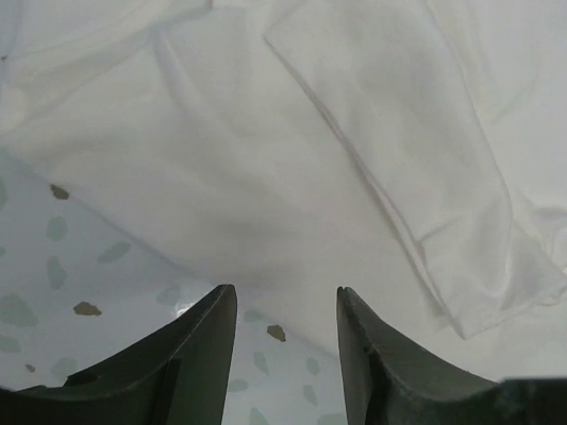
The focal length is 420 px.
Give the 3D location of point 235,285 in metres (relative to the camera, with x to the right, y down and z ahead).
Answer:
(-0.025, 0.038, 0.216)

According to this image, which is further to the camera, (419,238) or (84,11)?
(419,238)

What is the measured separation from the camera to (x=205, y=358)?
99 mm

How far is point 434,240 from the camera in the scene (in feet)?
0.72

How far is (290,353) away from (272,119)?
4.89 inches

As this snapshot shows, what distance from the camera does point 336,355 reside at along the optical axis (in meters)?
0.23

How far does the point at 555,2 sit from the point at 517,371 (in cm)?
20.7

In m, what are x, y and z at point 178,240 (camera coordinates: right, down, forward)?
(-0.052, 0.014, 0.209)

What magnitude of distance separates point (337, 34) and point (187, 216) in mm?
114

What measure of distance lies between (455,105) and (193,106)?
13.2 centimetres

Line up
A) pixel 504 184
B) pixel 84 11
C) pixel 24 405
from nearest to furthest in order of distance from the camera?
pixel 24 405 → pixel 84 11 → pixel 504 184

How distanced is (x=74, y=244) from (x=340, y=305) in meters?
0.14

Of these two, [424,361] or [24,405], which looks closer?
[24,405]

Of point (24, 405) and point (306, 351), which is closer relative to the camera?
point (24, 405)

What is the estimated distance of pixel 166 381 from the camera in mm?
73

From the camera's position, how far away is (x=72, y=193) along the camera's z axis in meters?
0.20

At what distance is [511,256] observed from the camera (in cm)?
22.6

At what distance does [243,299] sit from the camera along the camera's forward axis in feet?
0.71

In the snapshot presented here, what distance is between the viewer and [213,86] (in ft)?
0.65

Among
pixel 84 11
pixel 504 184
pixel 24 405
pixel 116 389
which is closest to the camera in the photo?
pixel 24 405

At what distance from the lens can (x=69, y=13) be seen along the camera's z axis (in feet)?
0.62

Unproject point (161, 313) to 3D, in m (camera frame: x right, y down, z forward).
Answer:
(-0.063, 0.052, 0.215)

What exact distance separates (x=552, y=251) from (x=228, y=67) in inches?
8.03
